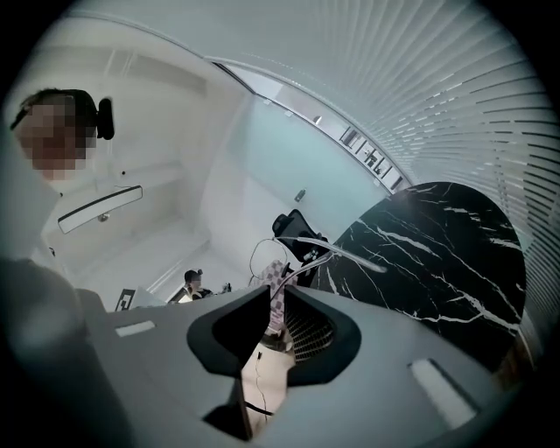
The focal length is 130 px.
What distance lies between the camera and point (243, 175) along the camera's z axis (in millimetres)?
2016

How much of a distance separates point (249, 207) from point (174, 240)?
1955 millimetres

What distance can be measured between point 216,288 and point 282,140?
3040 millimetres

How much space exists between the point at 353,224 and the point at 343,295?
0.421 m

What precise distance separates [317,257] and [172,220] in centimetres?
333.5

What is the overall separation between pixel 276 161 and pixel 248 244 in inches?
64.07

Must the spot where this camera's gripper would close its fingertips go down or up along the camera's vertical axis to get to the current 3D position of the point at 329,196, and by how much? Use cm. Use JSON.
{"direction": "up", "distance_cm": 39.6}

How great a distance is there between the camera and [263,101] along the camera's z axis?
1.492 m

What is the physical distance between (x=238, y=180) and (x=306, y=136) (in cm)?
125.3

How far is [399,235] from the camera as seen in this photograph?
1.174 ft

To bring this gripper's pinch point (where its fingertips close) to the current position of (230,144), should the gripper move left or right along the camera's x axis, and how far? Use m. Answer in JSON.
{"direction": "left", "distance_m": 0.785}

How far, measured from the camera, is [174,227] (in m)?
2.656

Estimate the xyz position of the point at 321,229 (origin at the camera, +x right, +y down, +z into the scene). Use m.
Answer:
(0.643, 0.136, 1.986)

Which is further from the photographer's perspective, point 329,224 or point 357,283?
point 329,224

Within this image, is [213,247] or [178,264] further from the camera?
[213,247]

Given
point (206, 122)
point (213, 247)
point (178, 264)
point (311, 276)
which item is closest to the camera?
point (311, 276)

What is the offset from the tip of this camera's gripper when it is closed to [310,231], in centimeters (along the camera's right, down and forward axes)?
(38.9, 8.0, 153.4)

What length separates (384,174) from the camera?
1.659 m

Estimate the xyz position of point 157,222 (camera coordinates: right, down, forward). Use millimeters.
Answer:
(-2882, 42, 2461)

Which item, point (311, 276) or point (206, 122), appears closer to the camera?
point (311, 276)

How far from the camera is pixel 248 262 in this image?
2780 mm

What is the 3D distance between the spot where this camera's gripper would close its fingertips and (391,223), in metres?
0.547

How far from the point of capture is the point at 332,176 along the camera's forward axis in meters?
1.655

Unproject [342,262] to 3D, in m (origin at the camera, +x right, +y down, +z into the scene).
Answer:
(0.297, 0.196, 0.577)

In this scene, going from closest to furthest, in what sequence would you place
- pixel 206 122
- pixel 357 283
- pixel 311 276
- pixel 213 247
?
1. pixel 357 283
2. pixel 311 276
3. pixel 206 122
4. pixel 213 247

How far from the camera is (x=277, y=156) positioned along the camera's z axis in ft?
5.764

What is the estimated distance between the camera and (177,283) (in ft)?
6.976
